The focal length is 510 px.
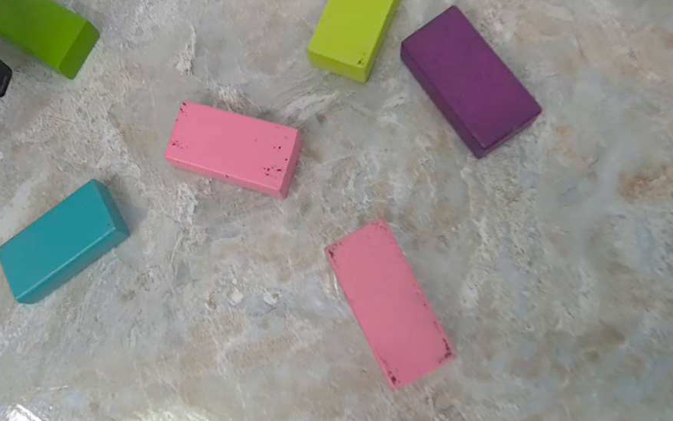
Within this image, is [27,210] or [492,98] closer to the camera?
[492,98]

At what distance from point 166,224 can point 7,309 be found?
3.67 inches

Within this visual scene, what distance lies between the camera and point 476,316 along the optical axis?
0.23 m

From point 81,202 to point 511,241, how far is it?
0.20 m

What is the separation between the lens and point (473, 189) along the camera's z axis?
239 mm

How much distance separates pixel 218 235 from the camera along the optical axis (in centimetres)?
24.3

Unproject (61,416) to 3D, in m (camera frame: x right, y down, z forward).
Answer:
(-0.132, 0.092, 0.231)

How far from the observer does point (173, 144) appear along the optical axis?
0.782 ft

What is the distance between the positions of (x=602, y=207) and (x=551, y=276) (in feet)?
0.11

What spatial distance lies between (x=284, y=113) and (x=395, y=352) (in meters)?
0.12

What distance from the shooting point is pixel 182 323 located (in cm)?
23.6

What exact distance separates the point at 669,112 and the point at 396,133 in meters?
0.11

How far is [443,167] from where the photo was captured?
242mm

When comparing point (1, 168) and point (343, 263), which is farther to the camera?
point (1, 168)

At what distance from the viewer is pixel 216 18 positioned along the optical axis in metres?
0.27

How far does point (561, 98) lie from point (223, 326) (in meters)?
0.18

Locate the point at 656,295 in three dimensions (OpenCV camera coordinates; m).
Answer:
(0.125, 0.031, 0.226)

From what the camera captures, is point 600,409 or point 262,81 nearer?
point 600,409

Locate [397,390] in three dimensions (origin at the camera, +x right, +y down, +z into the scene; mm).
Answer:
(24, 71, 225)

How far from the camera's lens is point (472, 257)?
0.766 ft

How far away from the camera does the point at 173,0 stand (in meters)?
0.27
